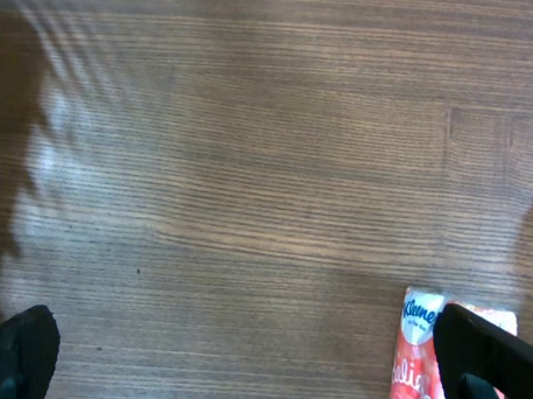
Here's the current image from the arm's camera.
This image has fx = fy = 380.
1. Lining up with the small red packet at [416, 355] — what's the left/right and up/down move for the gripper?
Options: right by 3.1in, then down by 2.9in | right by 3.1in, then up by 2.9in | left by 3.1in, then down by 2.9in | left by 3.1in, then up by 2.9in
right by 3.1in, then down by 2.9in
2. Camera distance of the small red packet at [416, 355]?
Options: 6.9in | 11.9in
6.9in
